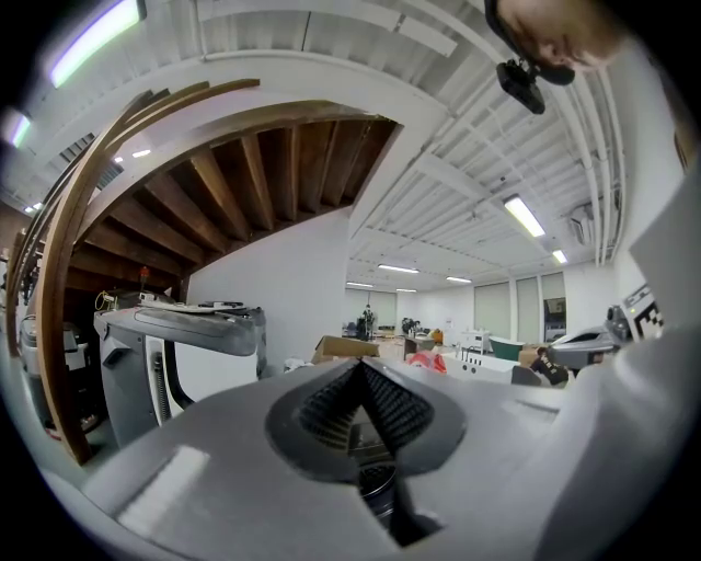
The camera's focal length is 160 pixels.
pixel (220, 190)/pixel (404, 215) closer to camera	Pixel (220, 190)
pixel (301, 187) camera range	1.38 m
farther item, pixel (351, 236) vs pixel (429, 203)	Pixel (351, 236)
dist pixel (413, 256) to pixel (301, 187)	3.17 m
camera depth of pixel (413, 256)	3.88 m
